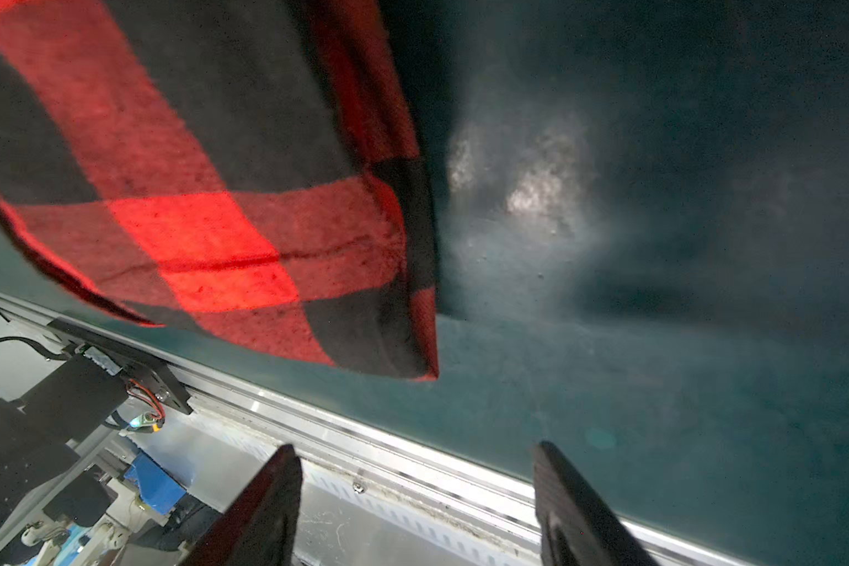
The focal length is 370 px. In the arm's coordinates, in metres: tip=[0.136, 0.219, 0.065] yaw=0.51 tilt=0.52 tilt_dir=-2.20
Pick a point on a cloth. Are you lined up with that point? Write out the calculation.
Cloth: at (124, 80)
Where the gripper would land: (469, 318)
Offset right in the image ≈ -0.070 m
Offset up in the image ≈ 0.076 m
Image right, in the arm's axes = (cos(yaw), sin(yaw)) = (cos(0.51), sin(0.51)) = (0.873, 0.488)
Image up, in the arm's axes = (-sin(yaw), cos(yaw)) = (-0.488, 0.873)
Move = offset right × image right + offset up × image up = -0.070 × (0.873, 0.488) + 0.076 × (-0.488, 0.873) = (-0.098, 0.032) m
Target = tip + move = (0.136, 0.219) + (-0.098, 0.032) = (0.038, 0.251) m
Distance to move = √((-0.098)² + 0.032²) = 0.103 m
Lined up (within 0.02 m)? 0.103 ≥ 0.02, so no
